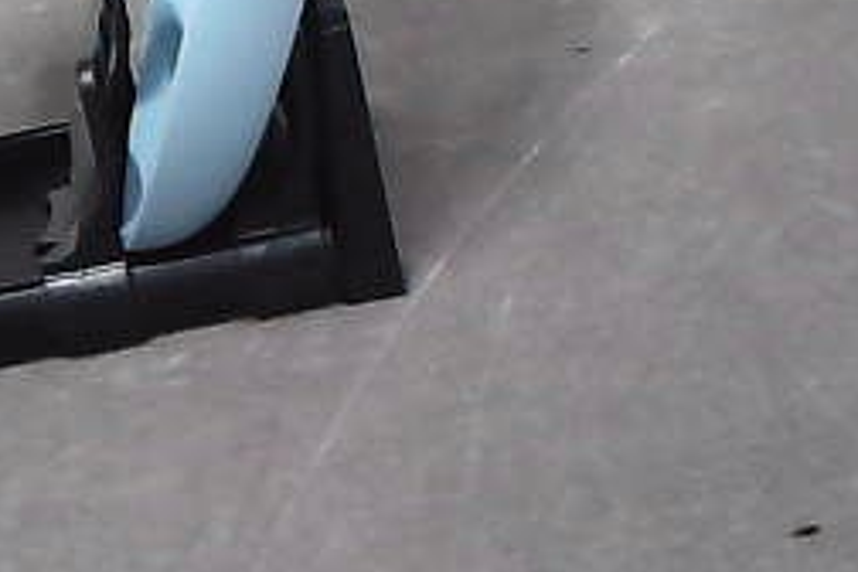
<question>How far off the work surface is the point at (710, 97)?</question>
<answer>0.0 centimetres</answer>
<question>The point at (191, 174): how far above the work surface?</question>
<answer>5.2 centimetres</answer>
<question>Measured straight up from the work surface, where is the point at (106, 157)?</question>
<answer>3.3 centimetres</answer>
